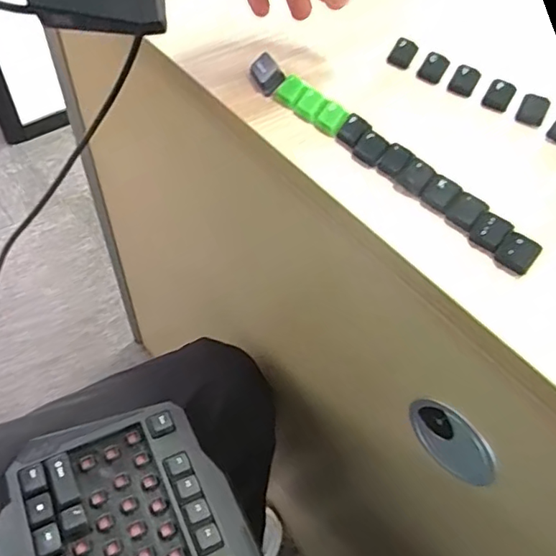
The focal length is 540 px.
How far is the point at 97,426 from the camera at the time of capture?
0.423 meters

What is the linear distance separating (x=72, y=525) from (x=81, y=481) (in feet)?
0.109

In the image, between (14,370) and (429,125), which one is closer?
(429,125)

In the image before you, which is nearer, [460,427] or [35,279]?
[460,427]

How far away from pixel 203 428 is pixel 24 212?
1.026 m

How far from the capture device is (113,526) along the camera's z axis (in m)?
0.378

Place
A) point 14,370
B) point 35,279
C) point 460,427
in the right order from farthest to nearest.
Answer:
1. point 35,279
2. point 14,370
3. point 460,427

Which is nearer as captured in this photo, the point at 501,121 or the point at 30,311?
the point at 501,121

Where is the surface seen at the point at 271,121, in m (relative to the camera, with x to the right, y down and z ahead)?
(-0.005, -0.102, 0.355)

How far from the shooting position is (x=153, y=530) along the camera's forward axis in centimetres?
37.8

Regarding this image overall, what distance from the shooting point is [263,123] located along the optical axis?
1.163ft

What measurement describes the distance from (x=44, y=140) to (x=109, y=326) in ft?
2.178

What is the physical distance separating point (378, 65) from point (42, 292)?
994 mm

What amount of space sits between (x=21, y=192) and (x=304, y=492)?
3.269 ft

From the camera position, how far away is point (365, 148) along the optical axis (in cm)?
33.1

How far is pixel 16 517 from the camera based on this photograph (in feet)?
1.220

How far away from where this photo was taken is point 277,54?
1.296ft

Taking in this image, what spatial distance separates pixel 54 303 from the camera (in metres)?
1.159

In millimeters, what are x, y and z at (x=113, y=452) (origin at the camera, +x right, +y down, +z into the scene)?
(-128, 136, 412)

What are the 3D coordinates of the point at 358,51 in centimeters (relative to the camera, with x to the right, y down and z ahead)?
(5.9, -16.7, 40.8)

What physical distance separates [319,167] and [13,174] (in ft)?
4.181

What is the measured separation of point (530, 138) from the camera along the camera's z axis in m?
0.362

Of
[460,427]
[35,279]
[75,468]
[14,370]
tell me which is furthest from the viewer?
[35,279]
